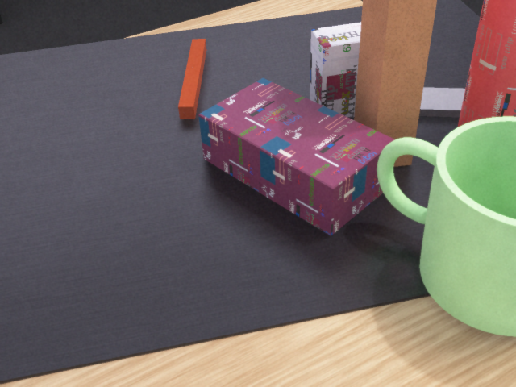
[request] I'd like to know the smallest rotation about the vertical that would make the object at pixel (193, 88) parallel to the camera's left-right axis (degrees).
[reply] 89
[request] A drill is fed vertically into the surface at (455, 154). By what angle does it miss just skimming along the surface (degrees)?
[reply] 0
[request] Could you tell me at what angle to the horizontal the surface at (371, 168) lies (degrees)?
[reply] 90
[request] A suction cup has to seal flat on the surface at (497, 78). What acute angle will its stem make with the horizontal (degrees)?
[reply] 0
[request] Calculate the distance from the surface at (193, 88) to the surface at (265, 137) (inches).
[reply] 5.3
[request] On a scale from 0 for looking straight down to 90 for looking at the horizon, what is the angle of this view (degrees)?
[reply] 49
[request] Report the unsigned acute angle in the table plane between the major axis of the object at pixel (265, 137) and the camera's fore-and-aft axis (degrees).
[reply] 44
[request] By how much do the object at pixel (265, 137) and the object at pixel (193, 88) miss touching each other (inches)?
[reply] 1.8
